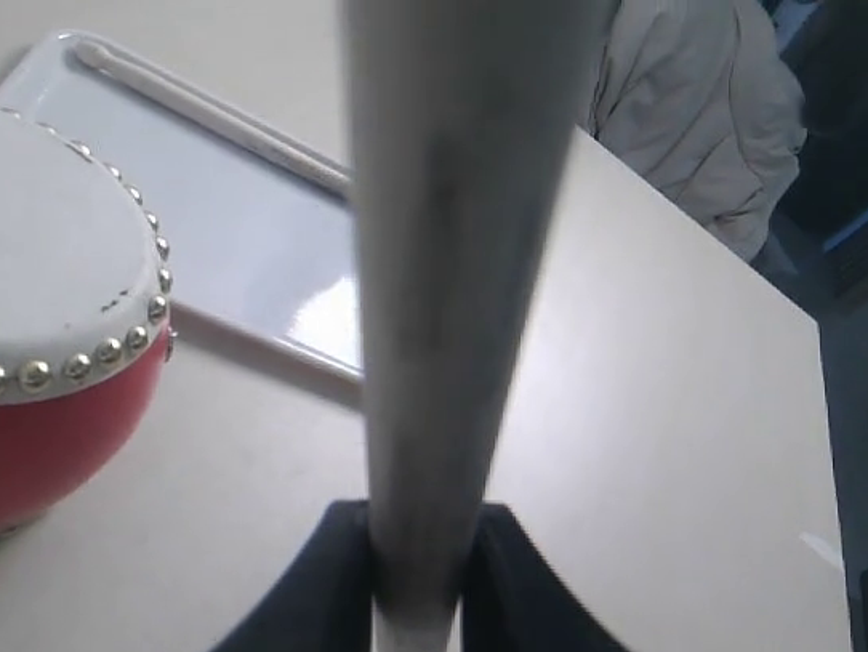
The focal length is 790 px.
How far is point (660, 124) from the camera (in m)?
1.594
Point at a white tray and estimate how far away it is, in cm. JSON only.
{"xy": [263, 241], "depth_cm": 47.9}
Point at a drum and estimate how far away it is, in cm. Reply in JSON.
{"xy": [42, 279], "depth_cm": 23.5}
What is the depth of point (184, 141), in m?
0.499
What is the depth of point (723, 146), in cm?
163.6
